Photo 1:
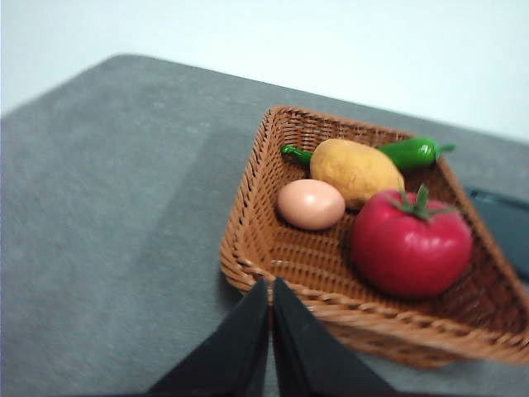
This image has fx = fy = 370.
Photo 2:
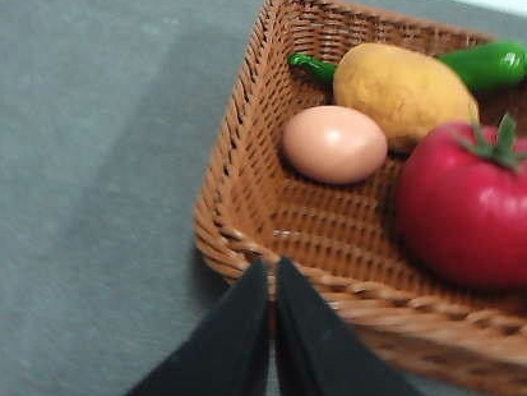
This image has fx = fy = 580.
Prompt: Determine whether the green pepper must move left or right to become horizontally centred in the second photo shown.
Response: left

